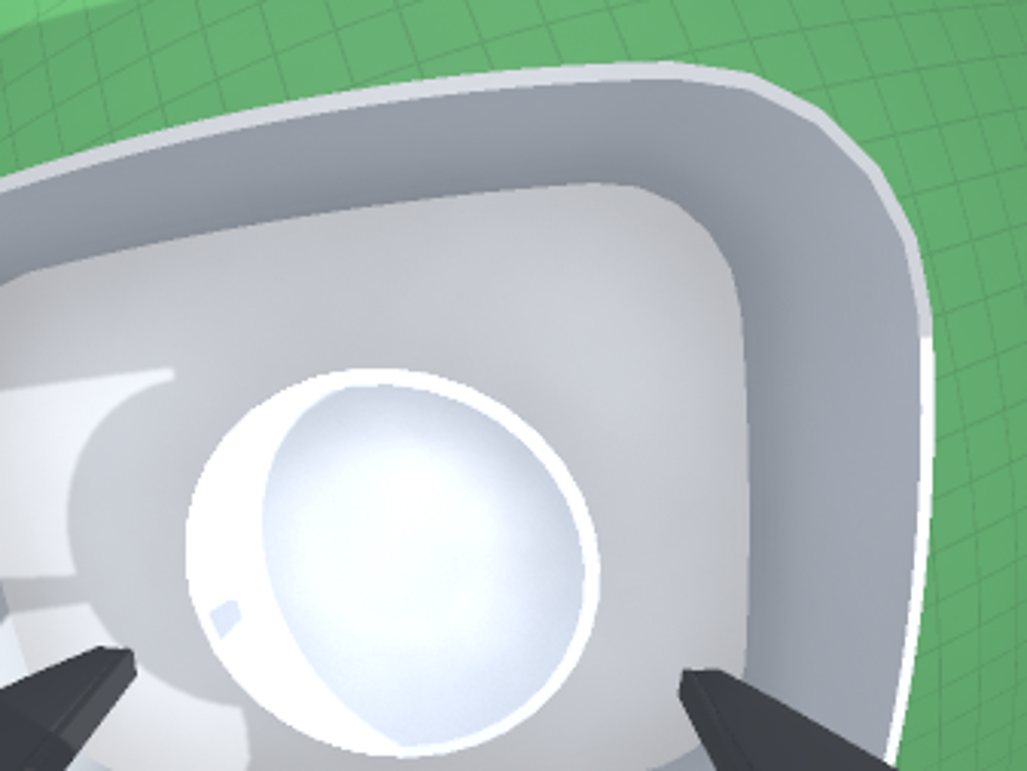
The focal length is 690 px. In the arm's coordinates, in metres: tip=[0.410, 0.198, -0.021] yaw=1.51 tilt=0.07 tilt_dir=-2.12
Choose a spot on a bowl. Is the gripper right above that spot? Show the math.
Bowl: pixel (391, 562)
Where the gripper would land: (438, 541)
Error right in the picture: about -0.011 m
Error up in the picture: about -0.006 m
Picture right, in the arm's axes = (cos(yaw), sin(yaw)) = (cos(1.51), sin(1.51)) = (0.061, 0.998)
Picture up, in the arm's axes = (-sin(yaw), cos(yaw)) = (-0.998, 0.061)
Move = error right * picture right + error up * picture up = -0.011 * (0.061, 0.998) + (-0.006) * (-0.998, 0.061) = (0.005, -0.011) m
Goal = tip + move = (0.410, 0.198) + (0.005, -0.011) = (0.415, 0.187) m
Distance to move = sqrt(0.005^2 + (-0.011)^2) = 0.012 m
Lined up (within 0.02 m)? 0.012 < 0.02, so yes
